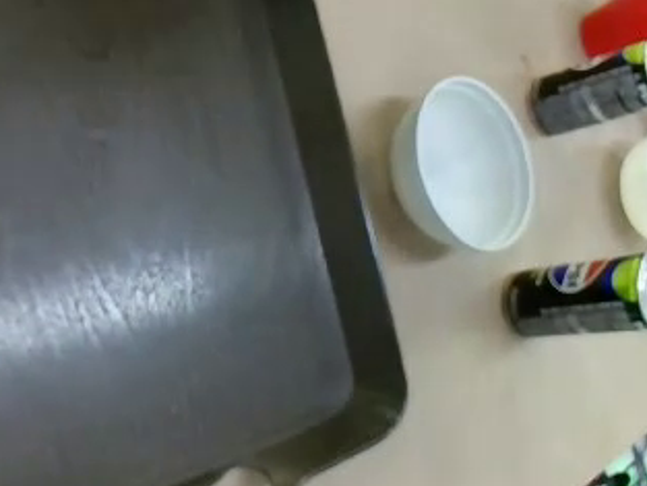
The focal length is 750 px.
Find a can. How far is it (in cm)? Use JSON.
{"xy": [617, 294], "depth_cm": 46.6}
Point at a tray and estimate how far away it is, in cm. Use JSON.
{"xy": [108, 290], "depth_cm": 35.8}
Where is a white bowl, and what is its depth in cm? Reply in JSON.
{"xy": [461, 164], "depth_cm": 51.7}
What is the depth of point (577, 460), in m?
0.579
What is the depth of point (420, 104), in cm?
46.2
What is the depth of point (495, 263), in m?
0.543
